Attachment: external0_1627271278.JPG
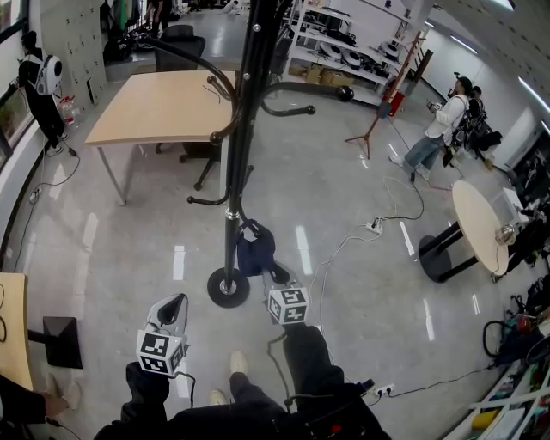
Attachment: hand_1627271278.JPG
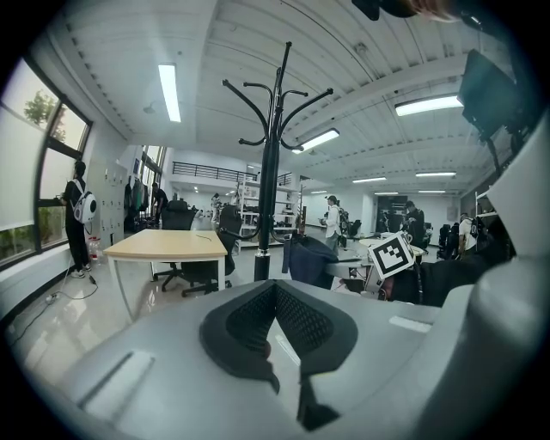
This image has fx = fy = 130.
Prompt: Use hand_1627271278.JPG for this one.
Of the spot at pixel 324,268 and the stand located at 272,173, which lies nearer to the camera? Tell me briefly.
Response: The spot at pixel 324,268 is nearer the lens.

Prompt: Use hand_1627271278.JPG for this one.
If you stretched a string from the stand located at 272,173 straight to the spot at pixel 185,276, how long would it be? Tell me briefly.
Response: Roughly 4.8 ft in a straight line.

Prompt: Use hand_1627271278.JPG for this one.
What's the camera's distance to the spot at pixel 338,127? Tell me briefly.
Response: Somewhere near 7.0 ft.

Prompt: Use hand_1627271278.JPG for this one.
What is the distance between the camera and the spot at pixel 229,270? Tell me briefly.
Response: 4.5 ft.

